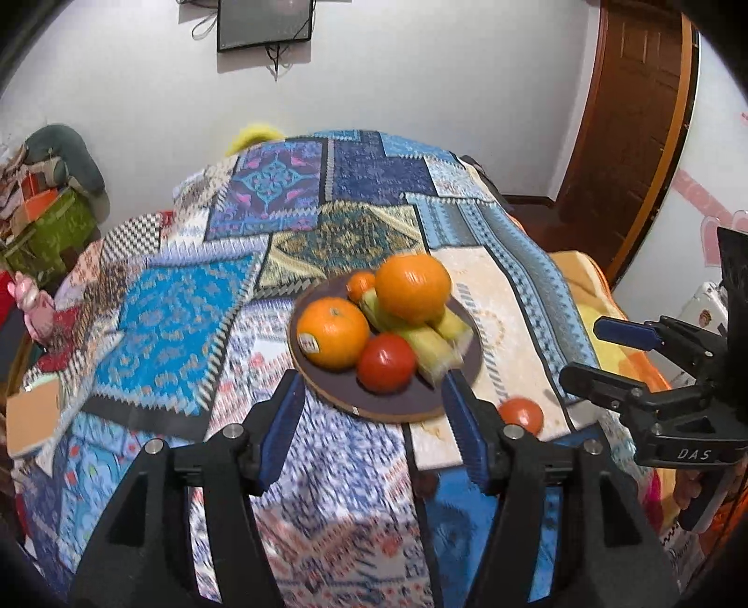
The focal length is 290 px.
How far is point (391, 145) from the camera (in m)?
0.606
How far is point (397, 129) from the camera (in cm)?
130.0
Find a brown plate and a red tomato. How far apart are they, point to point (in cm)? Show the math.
Brown plate: at (419, 404), depth ≈ 23.0 cm
Red tomato: at (385, 368), depth ≈ 21.9 cm
Offset in the image plane ≈ 4.5 cm
Depth offset = 23.0 - 21.9 = 1.1 cm
Straight-line distance = sqrt(offset in the image plane^2 + depth offset^2) = sqrt(4.5^2 + 1.1^2) = 4.6 cm
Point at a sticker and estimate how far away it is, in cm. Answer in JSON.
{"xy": [307, 343], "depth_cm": 22.7}
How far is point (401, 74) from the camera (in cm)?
106.9
